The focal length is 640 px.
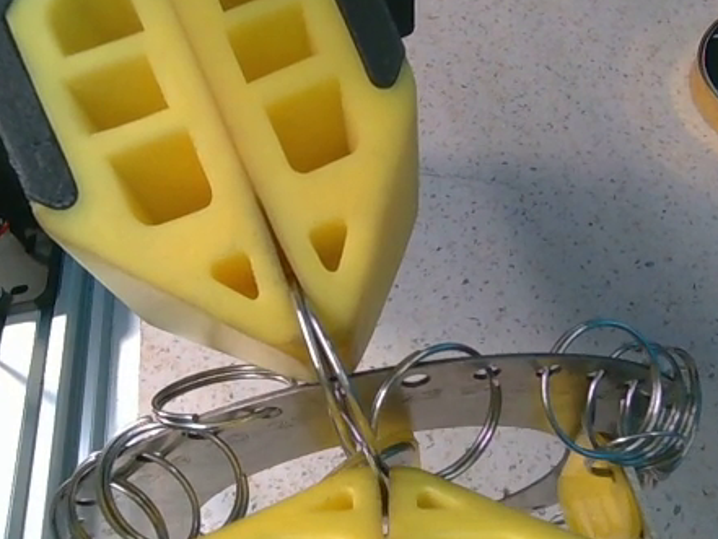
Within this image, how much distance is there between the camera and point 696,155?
1.310ft

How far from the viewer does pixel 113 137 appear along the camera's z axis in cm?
7.9

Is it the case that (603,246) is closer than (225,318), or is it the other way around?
(225,318)

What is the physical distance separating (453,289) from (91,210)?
0.988 ft

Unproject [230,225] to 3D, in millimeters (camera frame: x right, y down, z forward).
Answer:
(-16, -5, 78)

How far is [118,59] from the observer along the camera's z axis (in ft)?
0.260

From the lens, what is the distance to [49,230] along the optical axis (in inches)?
3.07

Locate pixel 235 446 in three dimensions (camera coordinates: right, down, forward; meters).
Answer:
(-0.023, 0.033, 0.119)

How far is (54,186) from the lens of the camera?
7.7cm

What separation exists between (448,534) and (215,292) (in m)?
0.039

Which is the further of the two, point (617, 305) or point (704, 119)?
point (704, 119)

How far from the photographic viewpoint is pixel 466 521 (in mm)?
73

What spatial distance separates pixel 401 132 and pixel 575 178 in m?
0.347

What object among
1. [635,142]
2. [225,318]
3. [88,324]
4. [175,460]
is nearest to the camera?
[225,318]

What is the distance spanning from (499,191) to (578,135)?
0.072 metres

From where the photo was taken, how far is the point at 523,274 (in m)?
0.366

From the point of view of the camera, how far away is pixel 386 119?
0.082 metres
